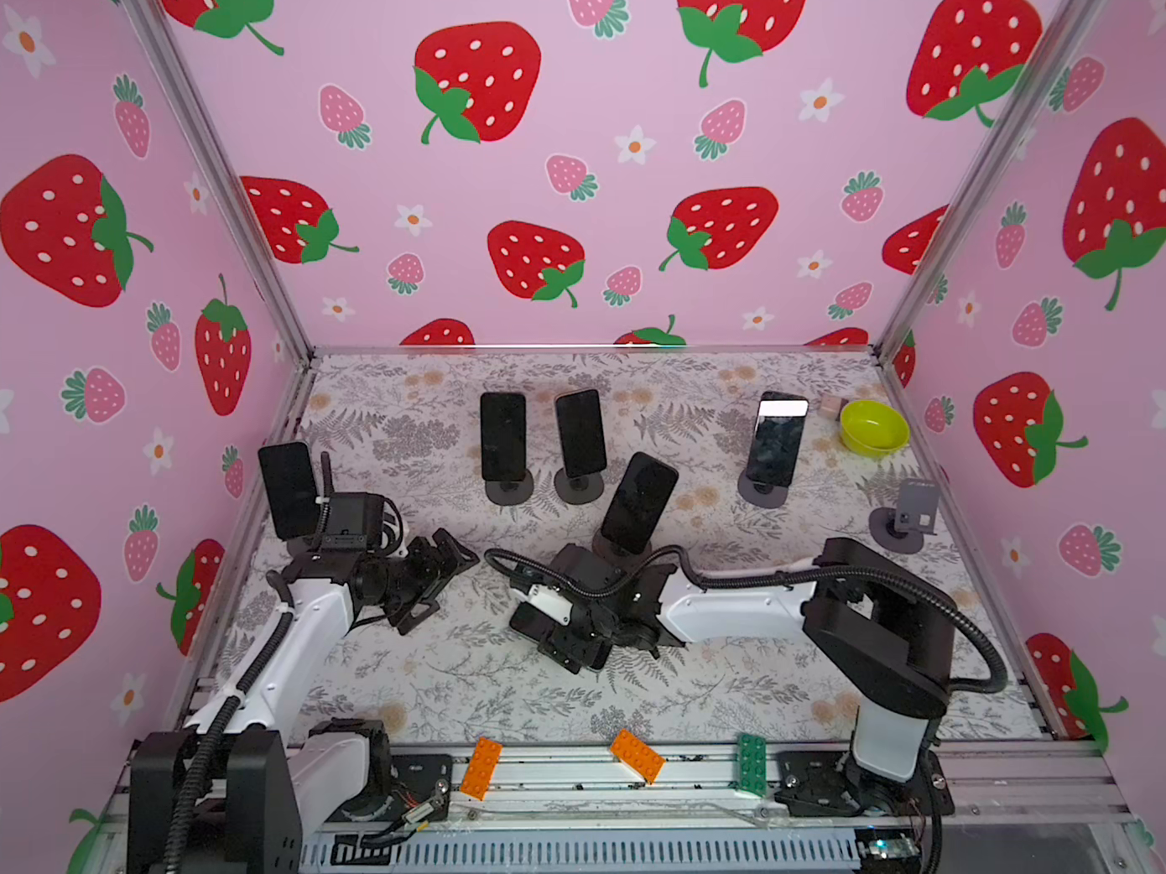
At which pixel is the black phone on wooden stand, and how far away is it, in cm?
(633, 512), 101.6 cm
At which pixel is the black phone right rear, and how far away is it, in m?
(779, 423), 0.959 m
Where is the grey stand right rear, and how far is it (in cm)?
(764, 496), 102.2 cm
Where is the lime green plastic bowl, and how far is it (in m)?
(871, 428), 1.104 m
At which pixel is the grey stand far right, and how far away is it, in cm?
(916, 513), 92.6 cm
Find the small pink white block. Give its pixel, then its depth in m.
(830, 404), 1.120 m
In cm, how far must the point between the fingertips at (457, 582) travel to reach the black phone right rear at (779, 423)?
54.4
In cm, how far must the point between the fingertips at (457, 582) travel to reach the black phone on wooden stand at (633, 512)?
31.8
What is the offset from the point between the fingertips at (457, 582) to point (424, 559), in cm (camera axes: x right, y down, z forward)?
-2.5, -5.5, -8.9
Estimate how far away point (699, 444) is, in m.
1.098
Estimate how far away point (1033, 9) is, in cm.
81.8
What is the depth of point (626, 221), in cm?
106.0
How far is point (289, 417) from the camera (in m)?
1.181
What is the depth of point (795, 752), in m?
0.775
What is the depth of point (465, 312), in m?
1.207
